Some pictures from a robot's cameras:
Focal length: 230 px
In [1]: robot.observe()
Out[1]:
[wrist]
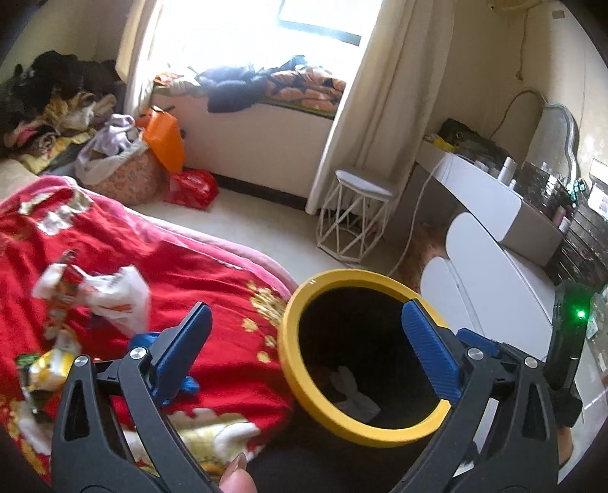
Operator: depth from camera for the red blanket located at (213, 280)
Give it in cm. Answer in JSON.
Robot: {"value_cm": 29.3}
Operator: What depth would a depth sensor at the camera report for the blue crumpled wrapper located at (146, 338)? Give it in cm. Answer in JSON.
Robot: {"value_cm": 16.7}
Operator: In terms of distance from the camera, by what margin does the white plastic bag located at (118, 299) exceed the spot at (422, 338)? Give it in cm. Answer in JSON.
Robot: {"value_cm": 7.8}
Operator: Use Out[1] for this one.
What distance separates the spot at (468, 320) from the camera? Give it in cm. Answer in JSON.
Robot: {"value_cm": 50.1}
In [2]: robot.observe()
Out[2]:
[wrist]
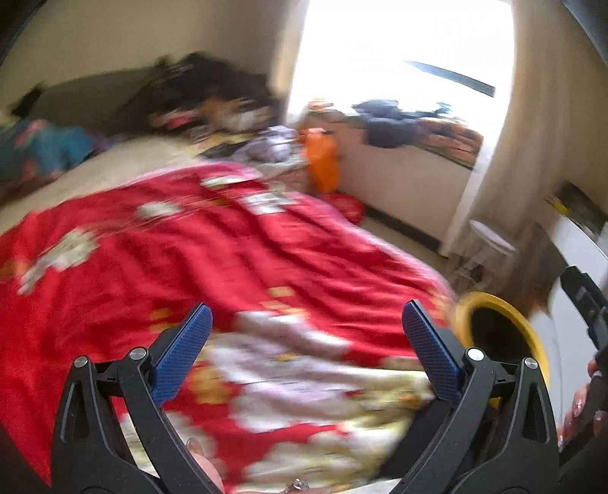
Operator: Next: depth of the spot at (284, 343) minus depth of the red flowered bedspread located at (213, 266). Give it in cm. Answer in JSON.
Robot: {"value_cm": -8.0}
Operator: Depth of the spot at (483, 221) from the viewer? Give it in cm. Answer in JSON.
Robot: {"value_cm": 102.0}
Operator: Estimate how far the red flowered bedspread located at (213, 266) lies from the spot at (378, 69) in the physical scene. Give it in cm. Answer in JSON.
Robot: {"value_cm": 245.6}
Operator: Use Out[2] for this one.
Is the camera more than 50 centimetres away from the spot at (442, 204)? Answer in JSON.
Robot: {"value": true}
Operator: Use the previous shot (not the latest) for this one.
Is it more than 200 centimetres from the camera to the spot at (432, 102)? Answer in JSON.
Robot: {"value": false}
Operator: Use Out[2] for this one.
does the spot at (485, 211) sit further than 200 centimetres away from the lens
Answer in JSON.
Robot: {"value": false}
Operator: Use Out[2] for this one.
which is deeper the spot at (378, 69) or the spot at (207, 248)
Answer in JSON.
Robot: {"value": "spot at (378, 69)"}
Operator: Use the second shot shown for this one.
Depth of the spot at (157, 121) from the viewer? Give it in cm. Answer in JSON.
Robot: {"value_cm": 135.1}
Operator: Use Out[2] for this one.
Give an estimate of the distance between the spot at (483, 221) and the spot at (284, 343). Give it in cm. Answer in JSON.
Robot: {"value_cm": 130.0}
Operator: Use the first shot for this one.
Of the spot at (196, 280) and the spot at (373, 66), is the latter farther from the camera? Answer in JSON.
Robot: {"value": true}
